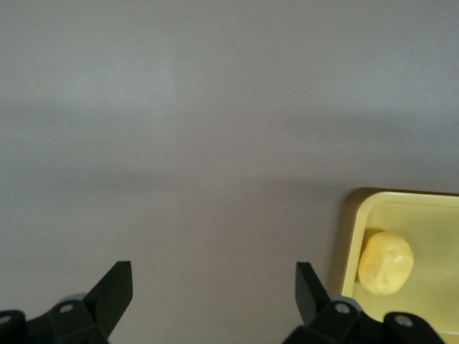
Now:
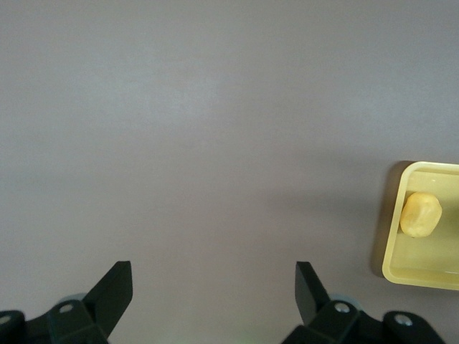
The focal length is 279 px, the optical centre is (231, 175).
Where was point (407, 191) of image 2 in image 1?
[367, 229]
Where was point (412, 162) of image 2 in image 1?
[373, 190]
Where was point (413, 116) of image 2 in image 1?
[374, 126]
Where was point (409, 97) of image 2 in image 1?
[366, 99]
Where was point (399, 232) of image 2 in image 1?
[359, 282]
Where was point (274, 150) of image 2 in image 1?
[182, 178]
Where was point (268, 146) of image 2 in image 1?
[173, 172]
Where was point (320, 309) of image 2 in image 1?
on the gripper
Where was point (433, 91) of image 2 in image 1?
[402, 89]
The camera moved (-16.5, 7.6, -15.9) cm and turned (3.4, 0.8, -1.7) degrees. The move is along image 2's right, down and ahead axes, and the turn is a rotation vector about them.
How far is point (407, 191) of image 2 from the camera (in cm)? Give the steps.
Same point in image 1: (367, 229)
Lens distortion: small
Corrected for the turn = (367, 229) rotated by (-3.4, -0.8, 1.7) degrees = (362, 250)
Disparity in y = 250 - 191 = 59 px
Pixels from centre = 250 - 175 = 75 px
Depth = (focal length · move down - pixels from centre · move ahead) / disparity = (279 · 7.6 - 75 · (-15.9)) / 59 = (2120.4 - (-1192.5)) / 59 = 3312.9 / 59 = 56.2 cm
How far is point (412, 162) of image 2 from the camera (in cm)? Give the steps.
Same point in image 1: (373, 190)
Lens distortion: small
Corrected for the turn = (373, 190) rotated by (-3.4, -0.8, 1.7) degrees = (368, 211)
Disparity in y = 211 - 162 = 49 px
Pixels from centre = 211 - 175 = 36 px
Depth = (focal length · move down - pixels from centre · move ahead) / disparity = (279 · 7.6 - 36 · (-15.9)) / 49 = (2120.4 - (-572.4)) / 49 = 2692.8 / 49 = 55.0 cm
